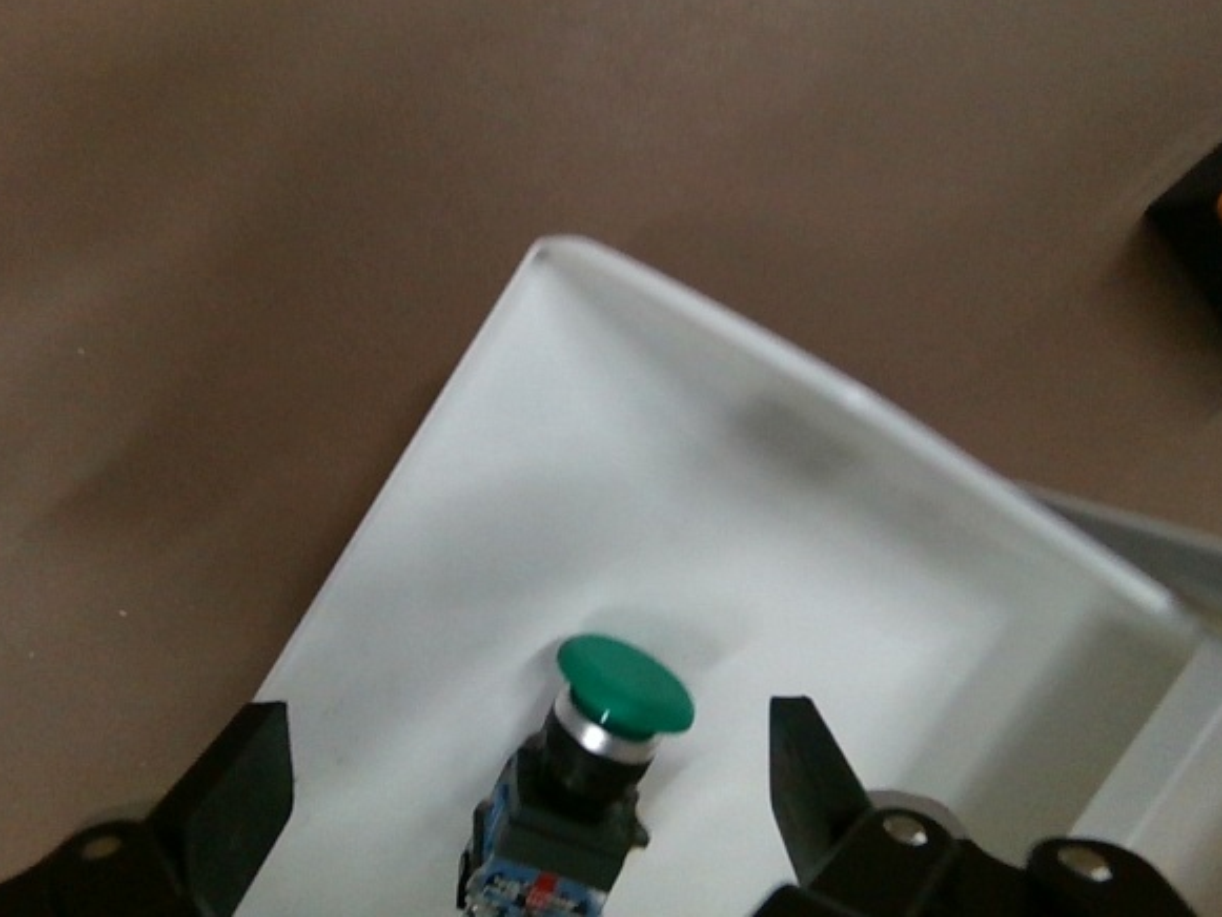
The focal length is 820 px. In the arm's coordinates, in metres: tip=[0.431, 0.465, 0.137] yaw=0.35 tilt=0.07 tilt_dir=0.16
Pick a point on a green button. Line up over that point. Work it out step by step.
Green button: at (600, 751)
Going straight down, the gripper lands at: (524, 526)
Gap right in the image ≈ 0.022 m
Gap up in the image ≈ -0.058 m
Image right, in the arm's axes = (cos(yaw), sin(yaw)) = (cos(0.35), sin(0.35)) = (0.939, 0.343)
Image up, in the arm's axes = (-sin(yaw), cos(yaw)) = (-0.343, 0.939)
Move = gap right × image right + gap up × image up = 0.022 × (0.939, 0.343) + (-0.058) × (-0.343, 0.939) = (0.041, -0.047) m
Goal = tip + move = (0.431, 0.465) + (0.041, -0.047) = (0.472, 0.418) m
Distance to move = √(0.041² + (-0.047)²) = 0.062 m
Lined up to begin with (within 0.02 m)? 0.062 ≥ 0.02, so no
